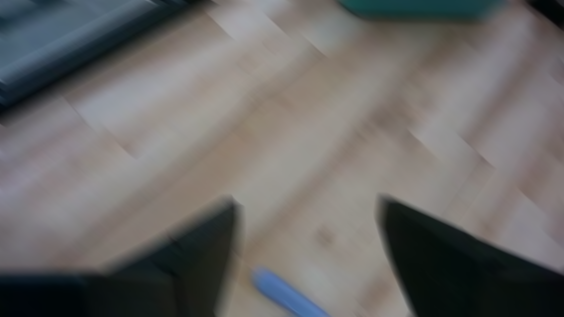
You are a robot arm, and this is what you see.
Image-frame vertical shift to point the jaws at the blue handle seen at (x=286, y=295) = Down.
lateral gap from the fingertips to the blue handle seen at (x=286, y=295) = Left 8 mm.
